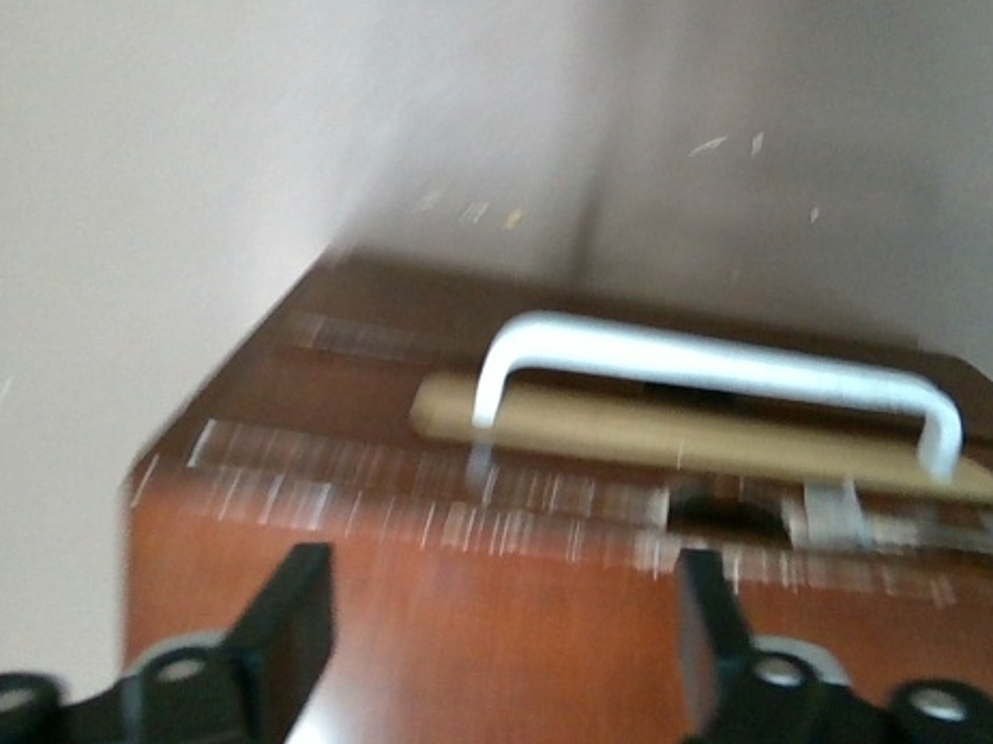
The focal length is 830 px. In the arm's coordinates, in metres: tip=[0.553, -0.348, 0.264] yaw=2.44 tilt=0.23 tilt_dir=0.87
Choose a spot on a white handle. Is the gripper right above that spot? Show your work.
White handle: pixel (539, 337)
Going straight down, the gripper lands at: (524, 355)
Gap right in the image ~ 0.005 m
Gap up in the image ~ 0.005 m
Image right, in the arm's axes = (cos(yaw), sin(yaw)) = (cos(2.44), sin(2.44)) = (-0.764, 0.645)
Image up, in the arm's axes = (-sin(yaw), cos(yaw)) = (-0.645, -0.764)
Move = gap right * image right + gap up * image up = 0.005 * (-0.764, 0.645) + 0.005 * (-0.645, -0.764) = (-0.007, -0.001) m
New position = tip + move = (0.553, -0.348) + (-0.007, -0.001) = (0.546, -0.349) m
Length of the move = sqrt((-0.007)**2 + (-0.001)**2) = 0.007 m
Lined up (within 0.02 m)? 0.007 < 0.02, so yes
